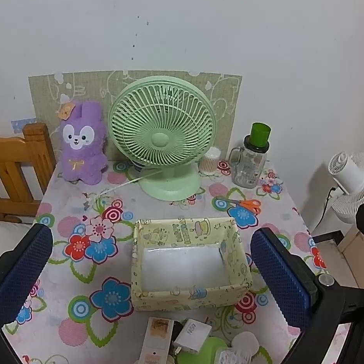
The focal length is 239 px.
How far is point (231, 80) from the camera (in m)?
0.611
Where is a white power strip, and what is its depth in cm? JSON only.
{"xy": [153, 349], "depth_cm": 29.4}
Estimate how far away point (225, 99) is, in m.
0.646
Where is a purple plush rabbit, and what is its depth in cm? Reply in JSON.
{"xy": [81, 143], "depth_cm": 60.4}
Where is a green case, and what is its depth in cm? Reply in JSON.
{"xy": [199, 357], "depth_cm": 29.3}
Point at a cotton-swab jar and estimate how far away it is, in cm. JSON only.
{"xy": [211, 161], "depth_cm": 66.9}
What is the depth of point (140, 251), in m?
0.431
